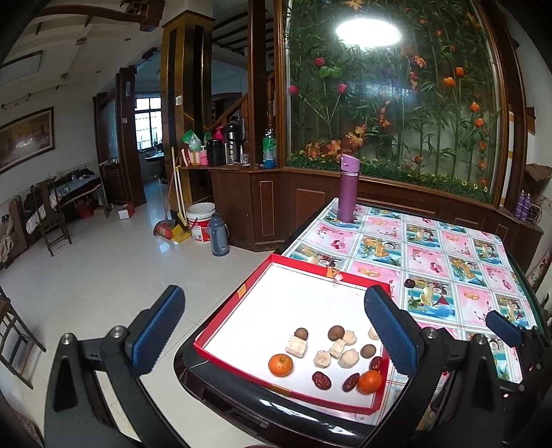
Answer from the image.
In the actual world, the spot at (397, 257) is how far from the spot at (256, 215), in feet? 4 ft
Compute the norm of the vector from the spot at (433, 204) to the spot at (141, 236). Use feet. 9 ft
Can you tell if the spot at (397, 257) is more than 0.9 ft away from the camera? yes
